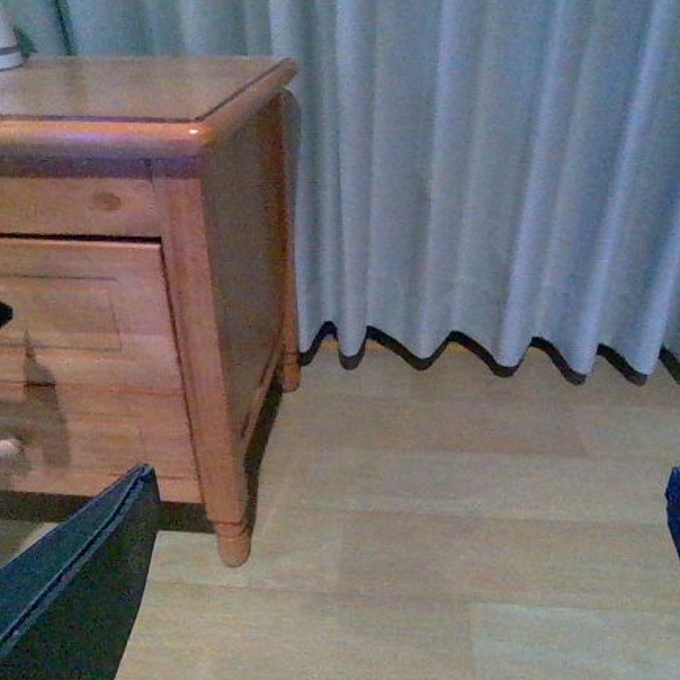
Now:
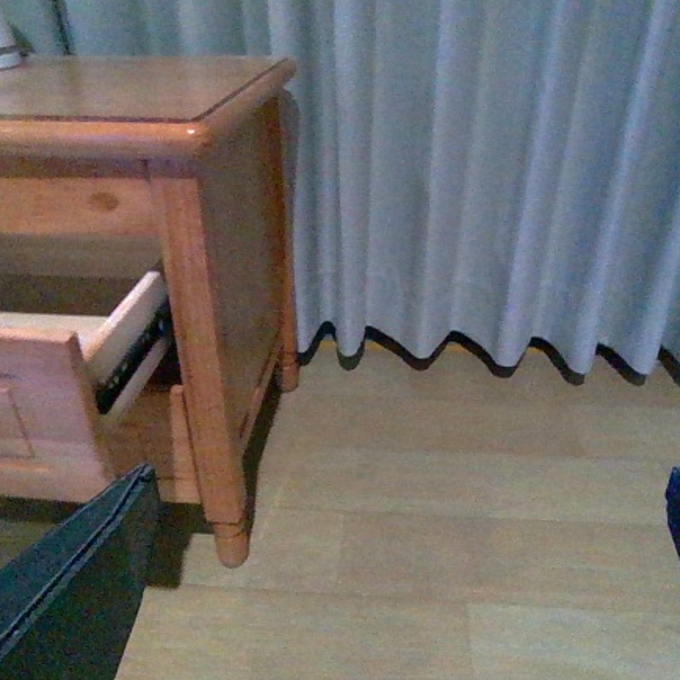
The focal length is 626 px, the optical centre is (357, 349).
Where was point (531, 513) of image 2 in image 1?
[533, 512]
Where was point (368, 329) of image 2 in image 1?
[370, 329]
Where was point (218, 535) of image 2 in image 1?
[220, 534]
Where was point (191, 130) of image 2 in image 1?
[194, 131]
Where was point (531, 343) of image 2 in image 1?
[532, 343]
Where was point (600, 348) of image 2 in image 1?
[602, 348]
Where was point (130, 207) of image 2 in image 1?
[133, 208]
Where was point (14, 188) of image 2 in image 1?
[17, 188]
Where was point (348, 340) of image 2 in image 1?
[349, 340]
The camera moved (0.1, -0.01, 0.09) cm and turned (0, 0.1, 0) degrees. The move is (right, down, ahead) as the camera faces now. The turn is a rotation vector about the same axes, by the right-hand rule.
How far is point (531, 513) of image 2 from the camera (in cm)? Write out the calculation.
Same point in image 1: (533, 512)
Lens distortion: small
Without the rotation = (533, 512) rotated by (0, -0.1, 0) degrees = (532, 512)
Parallax in x = 532 - 531 = 1 px, too small to triangulate
Depth by eye ~ 81.5 cm
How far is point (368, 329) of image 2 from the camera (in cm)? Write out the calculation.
Same point in image 1: (370, 329)
Lens distortion: small
Without the rotation = (370, 329) rotated by (0, -0.1, 0) degrees = (369, 329)
Parallax in x = 369 - 368 = 1 px, too small to triangulate
Depth by eye ~ 118.3 cm
